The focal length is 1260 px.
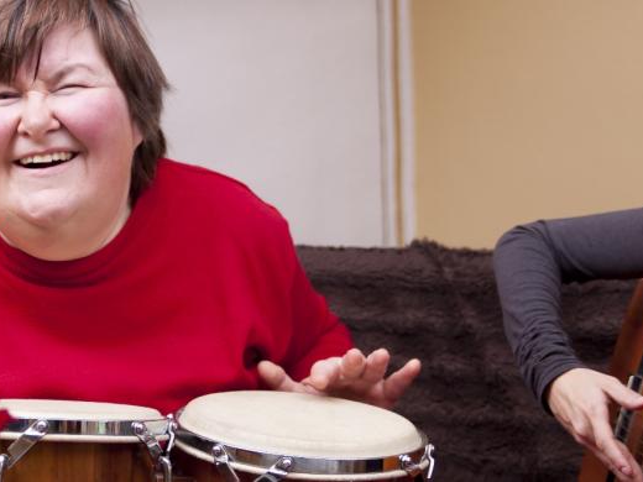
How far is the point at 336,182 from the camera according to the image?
133 inches

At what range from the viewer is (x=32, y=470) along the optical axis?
1276 mm

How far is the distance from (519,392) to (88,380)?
0.94m

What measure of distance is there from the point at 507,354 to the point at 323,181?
49.1 inches

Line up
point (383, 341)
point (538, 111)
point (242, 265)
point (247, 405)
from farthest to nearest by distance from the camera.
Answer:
point (538, 111)
point (383, 341)
point (242, 265)
point (247, 405)

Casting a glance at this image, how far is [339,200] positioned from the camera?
339 cm

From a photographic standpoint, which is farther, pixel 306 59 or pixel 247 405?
pixel 306 59

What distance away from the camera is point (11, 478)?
4.16ft

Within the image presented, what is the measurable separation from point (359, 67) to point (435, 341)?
48.9 inches

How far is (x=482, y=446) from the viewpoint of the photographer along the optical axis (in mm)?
2230

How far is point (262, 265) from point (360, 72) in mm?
1694

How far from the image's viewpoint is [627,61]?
9.56 feet

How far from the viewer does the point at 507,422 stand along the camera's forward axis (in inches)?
87.2

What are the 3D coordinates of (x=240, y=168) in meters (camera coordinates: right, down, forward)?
(-0.21, -0.19, 3.32)

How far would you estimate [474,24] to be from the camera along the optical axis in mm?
3164

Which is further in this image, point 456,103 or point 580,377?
point 456,103

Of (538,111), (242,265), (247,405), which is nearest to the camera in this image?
(247,405)

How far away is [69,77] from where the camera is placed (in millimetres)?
1502

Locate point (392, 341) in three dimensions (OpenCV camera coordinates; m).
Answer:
(0.13, 0.18, 2.29)

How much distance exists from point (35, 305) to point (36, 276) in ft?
0.12

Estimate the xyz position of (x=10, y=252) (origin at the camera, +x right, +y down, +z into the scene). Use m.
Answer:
(-0.38, 0.01, 1.54)

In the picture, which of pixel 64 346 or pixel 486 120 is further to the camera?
pixel 486 120

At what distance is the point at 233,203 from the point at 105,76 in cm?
29
